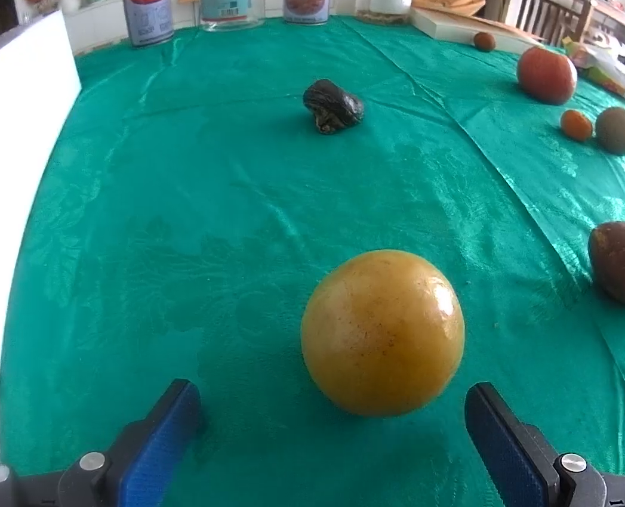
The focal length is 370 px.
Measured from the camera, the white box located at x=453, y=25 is 410 mm away.
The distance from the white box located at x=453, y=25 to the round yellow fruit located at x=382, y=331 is 499 mm.
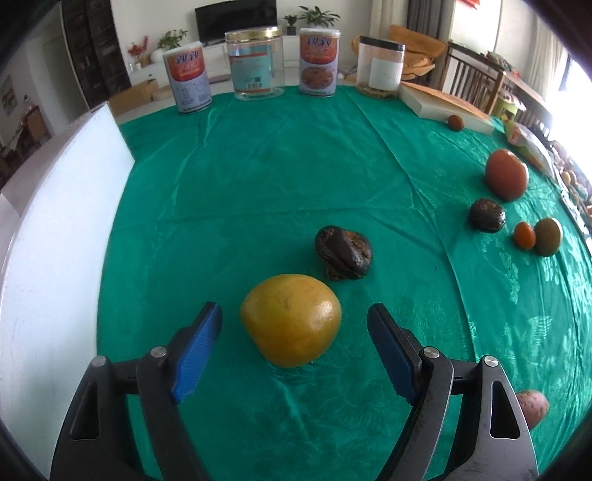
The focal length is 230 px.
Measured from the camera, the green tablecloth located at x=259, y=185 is 200 mm away.
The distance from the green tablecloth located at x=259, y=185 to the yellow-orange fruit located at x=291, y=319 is 138 mm.
